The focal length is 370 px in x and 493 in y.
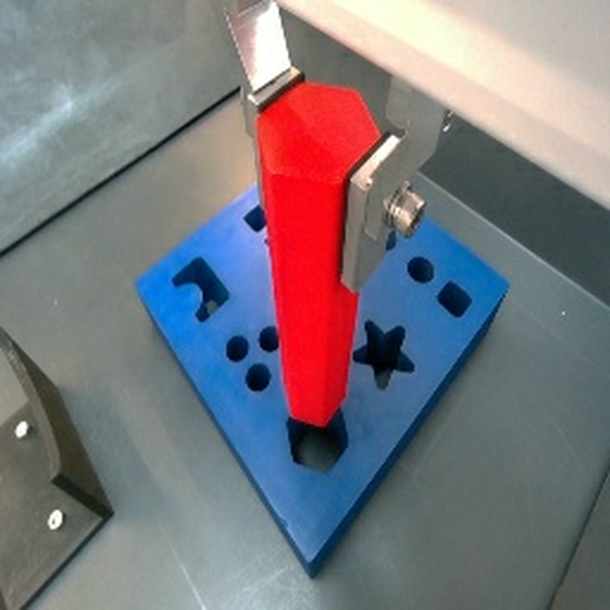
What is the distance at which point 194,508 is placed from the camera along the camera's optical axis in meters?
0.283

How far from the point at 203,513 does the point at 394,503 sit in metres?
0.144

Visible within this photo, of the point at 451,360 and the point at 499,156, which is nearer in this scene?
the point at 451,360

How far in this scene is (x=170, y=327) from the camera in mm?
300

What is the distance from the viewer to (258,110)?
5.08 inches

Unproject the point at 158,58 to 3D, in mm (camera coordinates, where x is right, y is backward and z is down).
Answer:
(-186, -492, -247)

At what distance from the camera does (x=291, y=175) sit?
0.113m

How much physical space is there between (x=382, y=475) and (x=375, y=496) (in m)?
0.022

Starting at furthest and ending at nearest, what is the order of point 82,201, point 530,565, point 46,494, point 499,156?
point 82,201, point 499,156, point 46,494, point 530,565

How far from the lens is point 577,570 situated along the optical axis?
0.243m

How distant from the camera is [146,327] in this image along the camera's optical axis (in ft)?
1.189

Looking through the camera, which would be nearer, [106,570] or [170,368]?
[106,570]

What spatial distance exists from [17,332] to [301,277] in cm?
36.2

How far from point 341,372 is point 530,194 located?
277mm

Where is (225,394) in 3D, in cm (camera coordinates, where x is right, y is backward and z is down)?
(-5.3, -27.1, 4.9)

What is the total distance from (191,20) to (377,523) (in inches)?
20.60

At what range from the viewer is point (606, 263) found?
1.087 ft

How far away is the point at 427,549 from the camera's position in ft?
0.859

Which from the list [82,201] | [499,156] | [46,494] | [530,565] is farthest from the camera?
[82,201]

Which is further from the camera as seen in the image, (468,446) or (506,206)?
(506,206)

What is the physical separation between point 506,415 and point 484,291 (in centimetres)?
7.9

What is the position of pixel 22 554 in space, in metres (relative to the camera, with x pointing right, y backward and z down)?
(-0.202, -0.270, 0.137)

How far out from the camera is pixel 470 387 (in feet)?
1.037
